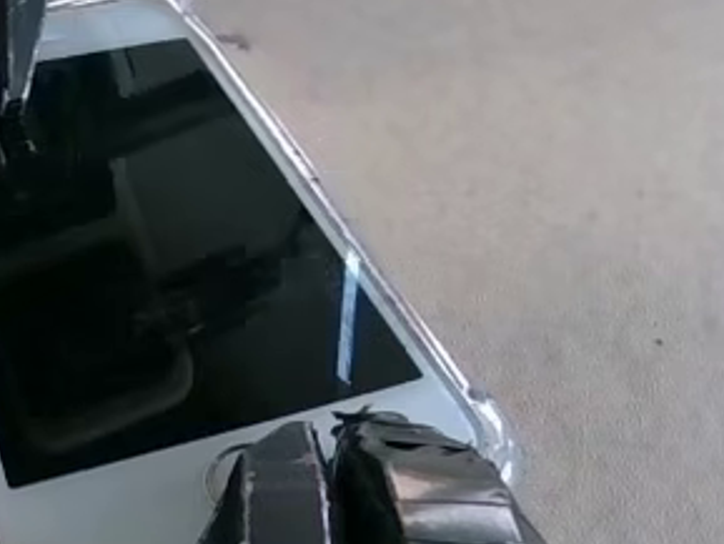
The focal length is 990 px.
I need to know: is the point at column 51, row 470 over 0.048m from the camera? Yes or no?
Yes

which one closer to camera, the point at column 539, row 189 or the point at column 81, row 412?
Between the point at column 539, row 189 and the point at column 81, row 412, the one closer to the camera is the point at column 81, row 412.

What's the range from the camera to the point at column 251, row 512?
Seen from the camera, the point at column 251, row 512 lies at a depth of 0.075m.

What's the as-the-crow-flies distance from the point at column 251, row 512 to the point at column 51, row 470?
The distance from the point at column 251, row 512 to the point at column 51, row 470 is 0.045m.

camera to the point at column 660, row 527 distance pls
The depth of the point at column 660, row 527 is 0.127m.

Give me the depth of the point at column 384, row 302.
The z-distance from the camera to the point at column 384, row 302 is 0.140m.

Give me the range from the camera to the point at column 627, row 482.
The point at column 627, row 482 appears at a camera distance of 0.131m.

